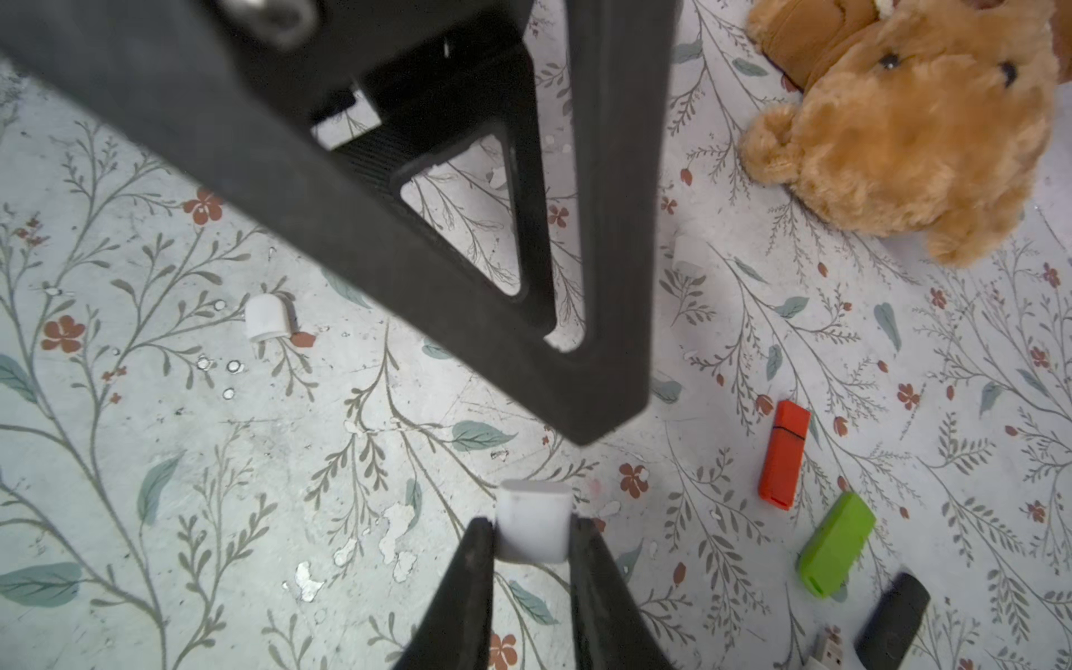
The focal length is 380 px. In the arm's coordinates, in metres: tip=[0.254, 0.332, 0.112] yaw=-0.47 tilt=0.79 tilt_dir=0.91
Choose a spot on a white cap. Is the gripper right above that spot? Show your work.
White cap: at (534, 516)
Going straight down, the gripper lands at: (534, 541)
Error right in the image ~ -0.001 m
Error up in the image ~ 0.006 m
Image right, in the arm's axes = (cos(yaw), sin(yaw)) = (cos(-0.47), sin(-0.47)) = (0.892, -0.453)
Image up, in the arm's axes = (-sin(yaw), cos(yaw)) = (0.453, 0.892)
Move = error right * image right + error up * image up = -0.001 * (0.892, -0.453) + 0.006 * (0.453, 0.892) = (0.002, 0.006) m
New position = tip + move = (0.254, 0.332) + (0.002, 0.006) = (0.256, 0.338) m
Distance to move = sqrt(0.002**2 + 0.006**2) = 0.006 m
Lined up (within 0.02 m)? 0.006 < 0.02, so yes
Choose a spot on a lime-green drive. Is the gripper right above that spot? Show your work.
Lime-green drive: at (836, 544)
Going straight down, the gripper lands at: (534, 541)
Error right in the image ~ 0.185 m
Error up in the image ~ -0.022 m
Image right, in the arm's axes = (cos(yaw), sin(yaw)) = (cos(-0.47), sin(-0.47)) = (0.892, -0.453)
Image up, in the arm's axes = (-sin(yaw), cos(yaw)) = (0.453, 0.892)
Move = error right * image right + error up * image up = 0.185 * (0.892, -0.453) + (-0.022) * (0.453, 0.892) = (0.155, -0.103) m
New position = tip + move = (0.254, 0.332) + (0.155, -0.103) = (0.409, 0.229) m
Distance to move = sqrt(0.155**2 + (-0.103)**2) = 0.186 m
Lined up (within 0.02 m)? 0.186 >= 0.02, so no
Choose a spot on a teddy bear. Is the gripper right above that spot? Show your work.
Teddy bear: at (905, 116)
Going straight down, the gripper lands at: (534, 541)
Error right in the image ~ 0.195 m
Error up in the image ~ 0.177 m
Image right, in the arm's axes = (cos(yaw), sin(yaw)) = (cos(-0.47), sin(-0.47)) = (0.892, -0.453)
Image up, in the arm's axes = (-sin(yaw), cos(yaw)) = (0.453, 0.892)
Move = error right * image right + error up * image up = 0.195 * (0.892, -0.453) + 0.177 * (0.453, 0.892) = (0.254, 0.070) m
New position = tip + move = (0.254, 0.332) + (0.254, 0.070) = (0.508, 0.402) m
Distance to move = sqrt(0.254**2 + 0.070**2) = 0.263 m
Lined up (within 0.02 m)? 0.263 >= 0.02, so no
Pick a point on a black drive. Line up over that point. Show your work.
Black drive: at (893, 620)
Going straight down, the gripper lands at: (534, 541)
Error right in the image ~ 0.215 m
Error up in the image ~ -0.058 m
Image right, in the arm's axes = (cos(yaw), sin(yaw)) = (cos(-0.47), sin(-0.47)) = (0.892, -0.453)
Image up, in the arm's axes = (-sin(yaw), cos(yaw)) = (0.453, 0.892)
Move = error right * image right + error up * image up = 0.215 * (0.892, -0.453) + (-0.058) * (0.453, 0.892) = (0.166, -0.149) m
New position = tip + move = (0.254, 0.332) + (0.166, -0.149) = (0.420, 0.183) m
Distance to move = sqrt(0.166**2 + (-0.149)**2) = 0.223 m
Lined up already (within 0.02 m)? 0.223 >= 0.02, so no
